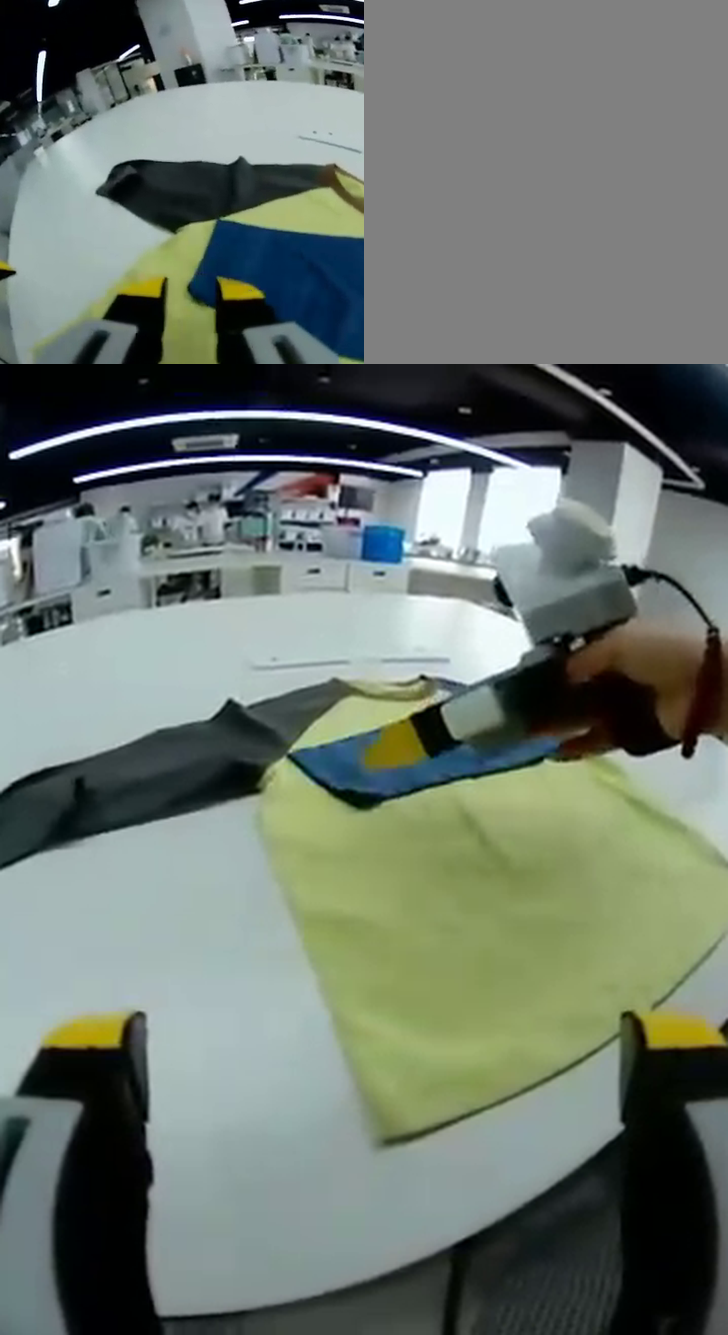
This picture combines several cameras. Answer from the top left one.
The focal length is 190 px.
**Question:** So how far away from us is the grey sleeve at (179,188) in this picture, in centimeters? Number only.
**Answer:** 26.8

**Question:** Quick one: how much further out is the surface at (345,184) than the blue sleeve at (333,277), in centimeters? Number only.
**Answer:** 6.7

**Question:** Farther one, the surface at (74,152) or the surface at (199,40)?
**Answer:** surface at (199,40)

